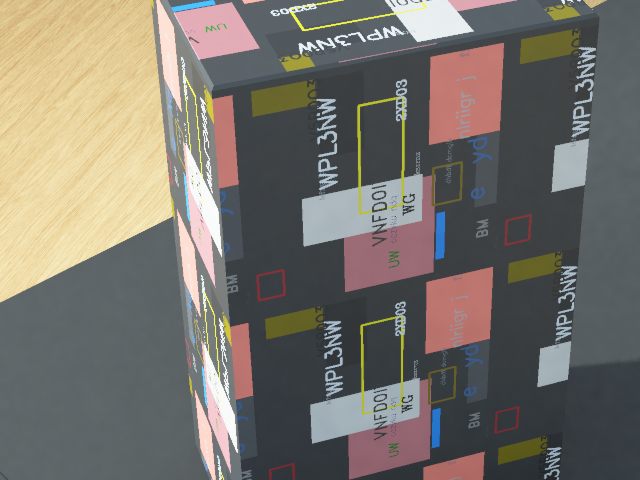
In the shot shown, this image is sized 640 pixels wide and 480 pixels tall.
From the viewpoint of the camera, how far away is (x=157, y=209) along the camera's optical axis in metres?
2.83

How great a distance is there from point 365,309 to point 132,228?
7.951ft

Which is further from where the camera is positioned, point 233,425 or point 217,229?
point 233,425

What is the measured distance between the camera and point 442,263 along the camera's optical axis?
390 millimetres

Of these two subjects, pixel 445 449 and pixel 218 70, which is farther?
pixel 445 449

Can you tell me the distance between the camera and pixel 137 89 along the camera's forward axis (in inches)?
124.80

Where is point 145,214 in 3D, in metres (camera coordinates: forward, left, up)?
(2.822, 0.311, 0.045)

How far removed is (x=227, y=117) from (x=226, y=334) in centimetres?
6.4

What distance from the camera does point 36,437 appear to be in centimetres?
48.4

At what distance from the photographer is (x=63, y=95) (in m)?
3.16

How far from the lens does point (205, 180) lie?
0.37 meters

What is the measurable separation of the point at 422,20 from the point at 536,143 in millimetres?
42

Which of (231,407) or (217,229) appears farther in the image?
(231,407)

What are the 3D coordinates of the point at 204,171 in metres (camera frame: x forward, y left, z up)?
(0.369, 0.027, 0.016)

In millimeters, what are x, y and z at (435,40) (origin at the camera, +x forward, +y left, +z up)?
(354, -26, 45)

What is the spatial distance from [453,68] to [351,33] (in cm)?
2.4

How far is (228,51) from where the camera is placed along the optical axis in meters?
0.35

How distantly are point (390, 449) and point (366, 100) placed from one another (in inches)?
4.32

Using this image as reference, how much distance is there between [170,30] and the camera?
1.223 ft

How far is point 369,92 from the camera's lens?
35.4 cm

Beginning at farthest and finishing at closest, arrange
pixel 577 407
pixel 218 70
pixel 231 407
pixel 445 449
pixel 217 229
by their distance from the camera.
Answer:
pixel 577 407 > pixel 445 449 > pixel 231 407 > pixel 217 229 > pixel 218 70

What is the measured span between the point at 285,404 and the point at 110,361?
0.416ft

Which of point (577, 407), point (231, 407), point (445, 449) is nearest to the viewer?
point (231, 407)
